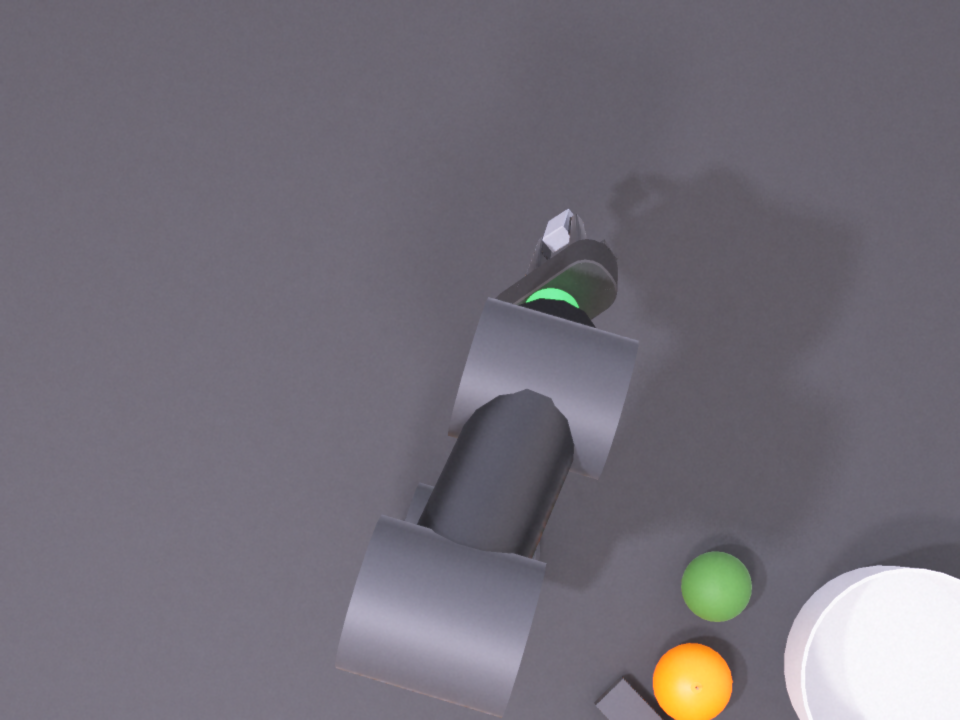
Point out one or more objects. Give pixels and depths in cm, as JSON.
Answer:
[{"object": "ball", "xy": [716, 586], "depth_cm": 160.2}]

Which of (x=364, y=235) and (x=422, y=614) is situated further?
(x=364, y=235)

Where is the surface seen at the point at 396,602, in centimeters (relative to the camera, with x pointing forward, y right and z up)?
(107.4, -5.2, -15.2)

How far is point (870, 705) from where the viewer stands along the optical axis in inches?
65.11

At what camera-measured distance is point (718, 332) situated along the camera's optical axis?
1686 millimetres

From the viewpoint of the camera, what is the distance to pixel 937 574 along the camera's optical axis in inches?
61.09

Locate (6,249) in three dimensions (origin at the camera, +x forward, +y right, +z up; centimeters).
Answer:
(170.3, -47.0, 11.0)

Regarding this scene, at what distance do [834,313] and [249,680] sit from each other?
675 mm

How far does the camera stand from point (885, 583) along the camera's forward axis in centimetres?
166.2

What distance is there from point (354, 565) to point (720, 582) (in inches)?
13.97

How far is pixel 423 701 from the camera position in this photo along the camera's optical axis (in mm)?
1665

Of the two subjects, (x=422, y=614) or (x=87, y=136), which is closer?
(x=422, y=614)

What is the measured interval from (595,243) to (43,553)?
0.67m

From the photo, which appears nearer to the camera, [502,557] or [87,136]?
[502,557]

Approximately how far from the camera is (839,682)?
165.6 centimetres

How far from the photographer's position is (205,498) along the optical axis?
1682 mm

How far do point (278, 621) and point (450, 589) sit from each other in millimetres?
630

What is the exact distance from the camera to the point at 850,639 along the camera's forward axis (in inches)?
65.30
